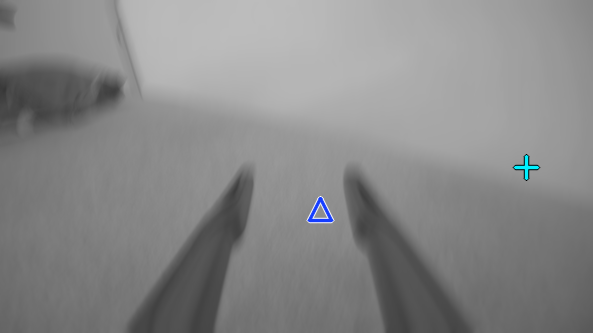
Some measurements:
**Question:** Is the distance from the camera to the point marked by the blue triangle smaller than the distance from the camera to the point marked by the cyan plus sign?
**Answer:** yep

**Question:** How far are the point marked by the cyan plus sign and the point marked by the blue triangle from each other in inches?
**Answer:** 17.6 in

